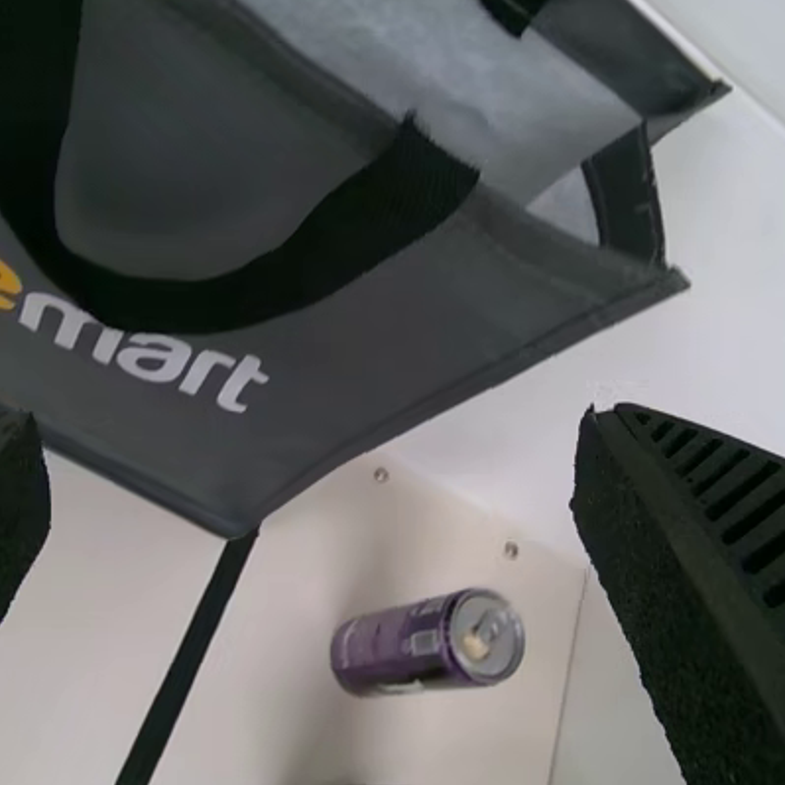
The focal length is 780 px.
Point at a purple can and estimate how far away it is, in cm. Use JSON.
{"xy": [459, 640], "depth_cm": 44.9}
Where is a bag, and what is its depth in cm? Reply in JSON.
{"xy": [172, 181], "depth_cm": 25.8}
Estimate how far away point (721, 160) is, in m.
0.35
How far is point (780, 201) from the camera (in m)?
0.36
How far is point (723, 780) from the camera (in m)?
0.07
